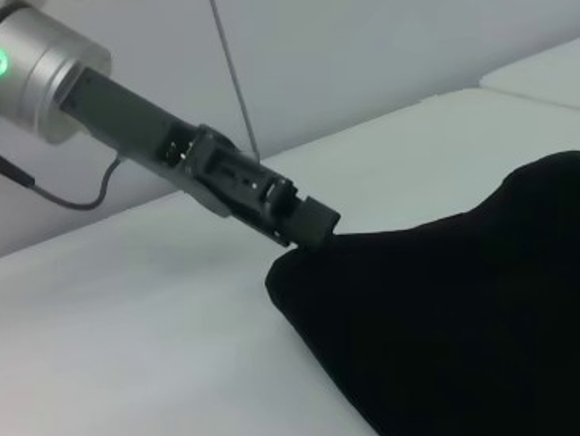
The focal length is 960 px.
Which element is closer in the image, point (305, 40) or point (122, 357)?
point (122, 357)

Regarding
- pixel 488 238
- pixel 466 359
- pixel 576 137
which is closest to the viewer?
pixel 466 359

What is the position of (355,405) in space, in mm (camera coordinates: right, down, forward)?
(28, 80, 411)

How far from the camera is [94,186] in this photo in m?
0.763

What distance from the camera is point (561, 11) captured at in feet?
2.894

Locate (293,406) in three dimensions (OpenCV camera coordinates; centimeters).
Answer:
(0.2, 8.4, 43.1)

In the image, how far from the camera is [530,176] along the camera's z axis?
22.32 inches

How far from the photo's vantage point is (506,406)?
0.382 m

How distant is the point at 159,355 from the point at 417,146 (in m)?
0.293

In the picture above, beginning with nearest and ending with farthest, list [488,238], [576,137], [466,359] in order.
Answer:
[466,359] < [488,238] < [576,137]

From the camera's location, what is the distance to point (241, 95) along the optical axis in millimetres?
789

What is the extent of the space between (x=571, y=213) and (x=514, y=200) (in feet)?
0.128

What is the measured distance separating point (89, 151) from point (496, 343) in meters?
0.425

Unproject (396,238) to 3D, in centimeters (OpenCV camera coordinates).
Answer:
(6.2, 1.2, 55.1)

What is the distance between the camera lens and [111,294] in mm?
611

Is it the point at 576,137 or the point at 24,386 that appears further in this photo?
the point at 576,137

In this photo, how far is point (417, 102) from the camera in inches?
33.43

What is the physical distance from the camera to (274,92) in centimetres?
79.7

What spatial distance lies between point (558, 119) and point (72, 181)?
373mm

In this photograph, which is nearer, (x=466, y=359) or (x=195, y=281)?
(x=466, y=359)

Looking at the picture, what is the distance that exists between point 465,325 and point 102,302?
0.253 m

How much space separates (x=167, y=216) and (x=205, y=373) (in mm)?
256

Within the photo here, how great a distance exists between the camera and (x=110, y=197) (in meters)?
0.770
